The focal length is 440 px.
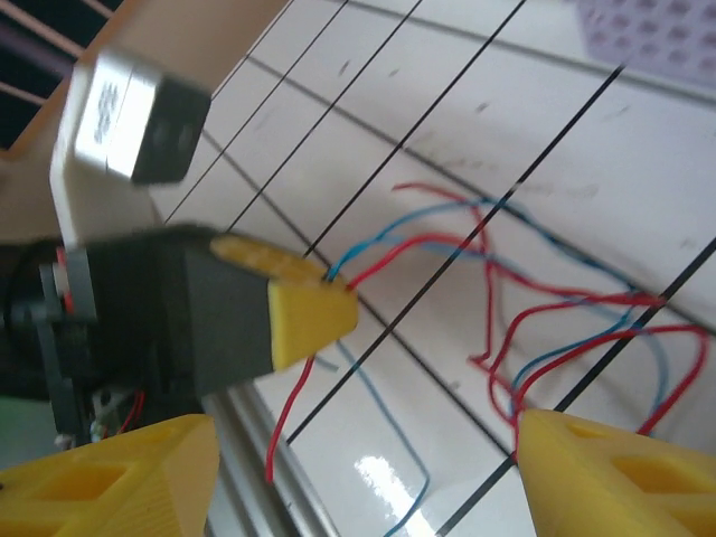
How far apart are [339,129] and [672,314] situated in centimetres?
27.6

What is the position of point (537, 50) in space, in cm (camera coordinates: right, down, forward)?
(12.1, -14.9, 29.4)

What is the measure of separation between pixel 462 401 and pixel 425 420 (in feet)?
0.076

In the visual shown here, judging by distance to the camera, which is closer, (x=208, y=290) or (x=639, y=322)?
(x=208, y=290)

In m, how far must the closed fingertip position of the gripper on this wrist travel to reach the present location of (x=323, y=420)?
0.190

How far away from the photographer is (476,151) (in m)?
0.289

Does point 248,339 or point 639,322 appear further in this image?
point 639,322

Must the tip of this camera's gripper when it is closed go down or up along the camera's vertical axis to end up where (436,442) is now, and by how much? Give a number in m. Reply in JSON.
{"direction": "down", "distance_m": 0.054}

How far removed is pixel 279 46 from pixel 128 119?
396mm

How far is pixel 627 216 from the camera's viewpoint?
22.3 centimetres

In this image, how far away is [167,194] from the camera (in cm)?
49.7

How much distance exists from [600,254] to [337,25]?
0.354m

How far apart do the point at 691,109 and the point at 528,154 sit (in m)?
0.081

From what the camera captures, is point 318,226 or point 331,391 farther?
point 318,226

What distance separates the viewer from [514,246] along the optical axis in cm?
25.0

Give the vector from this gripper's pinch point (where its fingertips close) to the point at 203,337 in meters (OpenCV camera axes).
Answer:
(-0.060, -0.011, 0.071)

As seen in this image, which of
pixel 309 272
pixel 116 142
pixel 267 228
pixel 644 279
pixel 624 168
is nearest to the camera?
pixel 116 142

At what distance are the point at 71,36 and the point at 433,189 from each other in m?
0.465

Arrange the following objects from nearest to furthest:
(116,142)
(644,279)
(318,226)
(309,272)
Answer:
(116,142) < (309,272) < (644,279) < (318,226)

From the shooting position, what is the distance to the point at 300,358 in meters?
0.165

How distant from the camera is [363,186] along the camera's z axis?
0.333 meters

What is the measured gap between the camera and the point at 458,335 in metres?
0.248

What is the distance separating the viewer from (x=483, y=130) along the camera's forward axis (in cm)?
29.2

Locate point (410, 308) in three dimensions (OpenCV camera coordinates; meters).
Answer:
(0.032, 0.021, 0.271)

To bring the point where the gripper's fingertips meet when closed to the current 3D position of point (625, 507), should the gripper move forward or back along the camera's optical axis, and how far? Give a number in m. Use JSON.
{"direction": "back", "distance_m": 0.035}

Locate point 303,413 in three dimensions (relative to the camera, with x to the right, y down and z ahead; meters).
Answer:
(-0.035, 0.090, 0.283)

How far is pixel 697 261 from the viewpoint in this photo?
19.9 cm
